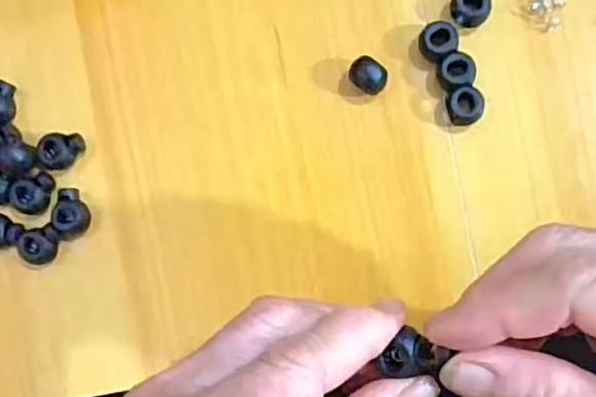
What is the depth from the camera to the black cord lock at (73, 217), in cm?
30.9
